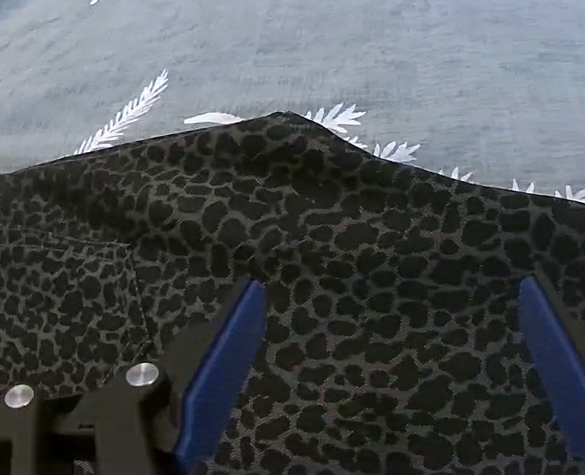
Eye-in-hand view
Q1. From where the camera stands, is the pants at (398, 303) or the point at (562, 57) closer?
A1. the pants at (398, 303)

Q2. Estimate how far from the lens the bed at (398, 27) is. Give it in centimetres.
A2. roughly 26.4 cm

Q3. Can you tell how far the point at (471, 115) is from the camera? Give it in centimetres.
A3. roughly 23.1 cm

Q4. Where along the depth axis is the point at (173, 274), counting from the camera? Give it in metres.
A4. roughly 0.215 m

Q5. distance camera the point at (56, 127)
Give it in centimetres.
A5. roughly 28.5 cm

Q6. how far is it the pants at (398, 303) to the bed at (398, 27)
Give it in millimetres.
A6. roughly 183 mm

